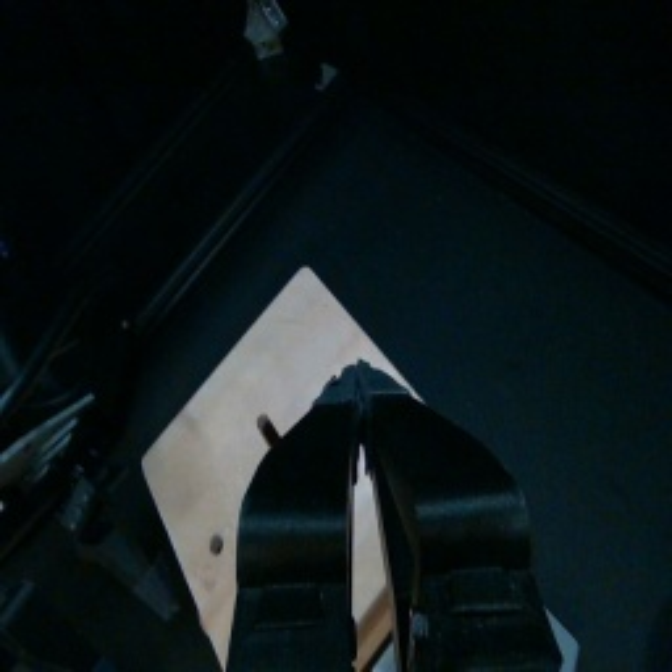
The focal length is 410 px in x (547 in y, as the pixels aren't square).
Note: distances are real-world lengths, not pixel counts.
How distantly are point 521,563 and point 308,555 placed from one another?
37mm

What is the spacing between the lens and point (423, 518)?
0.236 ft

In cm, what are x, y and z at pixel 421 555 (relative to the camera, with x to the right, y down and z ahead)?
(1.4, 2.9, 7.1)

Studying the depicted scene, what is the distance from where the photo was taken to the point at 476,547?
7.1 cm

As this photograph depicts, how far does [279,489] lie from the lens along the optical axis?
0.078 metres

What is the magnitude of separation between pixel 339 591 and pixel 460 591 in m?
0.021

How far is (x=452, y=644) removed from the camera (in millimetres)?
65

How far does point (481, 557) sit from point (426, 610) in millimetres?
12

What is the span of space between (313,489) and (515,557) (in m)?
0.037

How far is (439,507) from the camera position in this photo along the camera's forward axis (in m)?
0.073

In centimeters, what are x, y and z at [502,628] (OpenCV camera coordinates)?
(2.6, 3.6, 6.6)

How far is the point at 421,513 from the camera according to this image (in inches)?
2.85

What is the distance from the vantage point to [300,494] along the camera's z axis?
7.6 cm

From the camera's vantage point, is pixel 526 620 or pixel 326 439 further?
pixel 326 439

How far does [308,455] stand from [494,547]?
39mm

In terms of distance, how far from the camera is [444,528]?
0.233ft

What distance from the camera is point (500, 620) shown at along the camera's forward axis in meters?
0.067

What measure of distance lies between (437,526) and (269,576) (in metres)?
0.030

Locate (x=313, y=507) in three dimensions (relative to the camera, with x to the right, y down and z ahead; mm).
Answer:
(-4, 23, 74)
